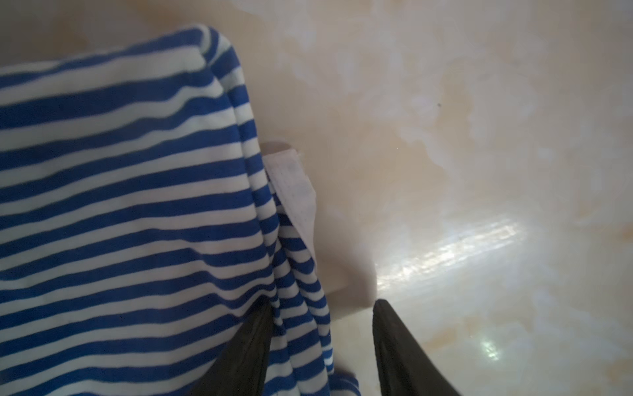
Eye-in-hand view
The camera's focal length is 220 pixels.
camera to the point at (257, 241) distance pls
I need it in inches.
3.2 inches
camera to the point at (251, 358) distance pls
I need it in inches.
2.8 inches
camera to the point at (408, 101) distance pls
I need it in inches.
3.4 inches
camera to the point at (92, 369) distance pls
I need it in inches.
3.6 inches
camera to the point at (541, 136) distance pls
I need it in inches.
3.5 inches
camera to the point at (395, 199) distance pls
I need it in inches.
3.7 inches
